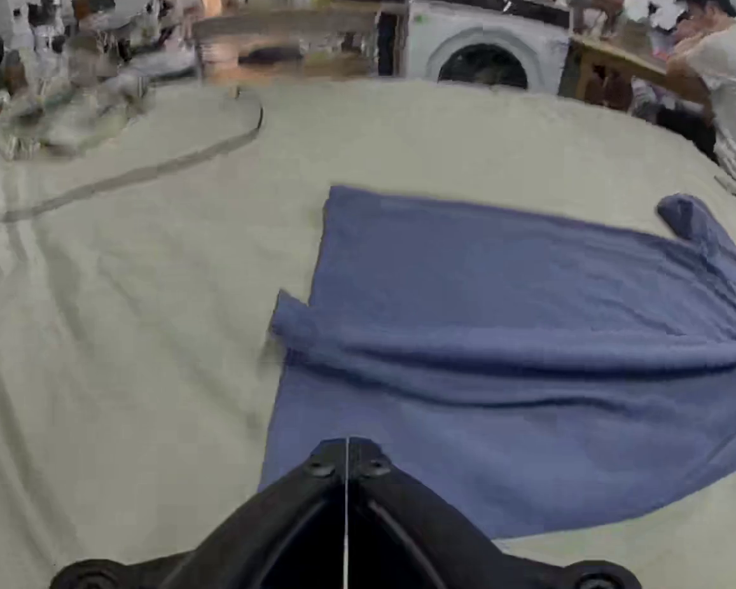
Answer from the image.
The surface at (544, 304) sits 275 millimeters from the camera.
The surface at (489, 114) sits 598 millimeters from the camera.
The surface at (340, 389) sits 216 millimeters from the camera.
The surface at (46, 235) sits 288 millimeters from the camera.
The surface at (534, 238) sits 334 millimeters from the camera.
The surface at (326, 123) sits 504 millimeters from the camera.
